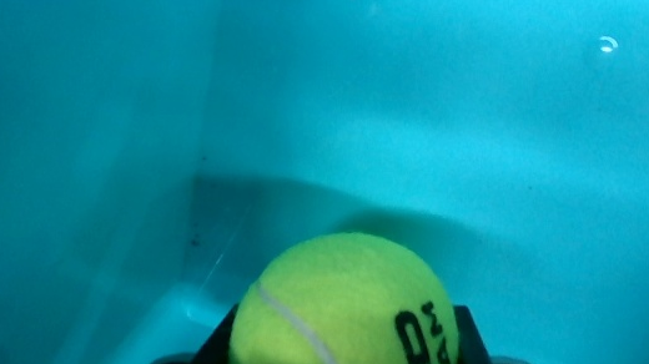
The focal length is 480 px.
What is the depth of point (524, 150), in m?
0.153
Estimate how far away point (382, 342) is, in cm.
11.5
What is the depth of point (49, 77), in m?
0.088
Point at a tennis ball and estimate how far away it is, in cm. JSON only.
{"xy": [342, 355], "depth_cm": 11.2}
